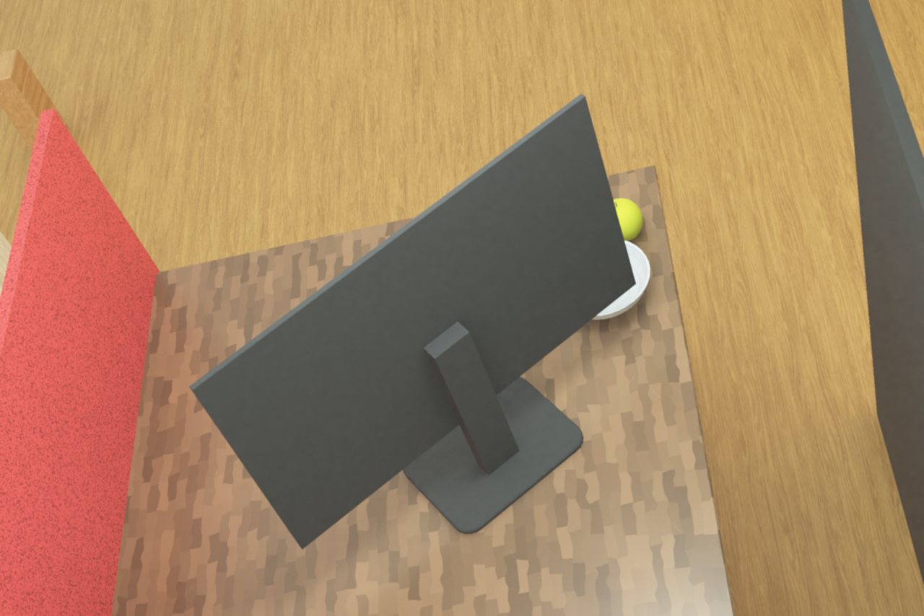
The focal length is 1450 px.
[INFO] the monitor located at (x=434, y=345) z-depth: 180 cm.
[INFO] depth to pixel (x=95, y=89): 419 cm.
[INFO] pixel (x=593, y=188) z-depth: 184 cm.
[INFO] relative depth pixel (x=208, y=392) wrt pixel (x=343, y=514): -26 cm.
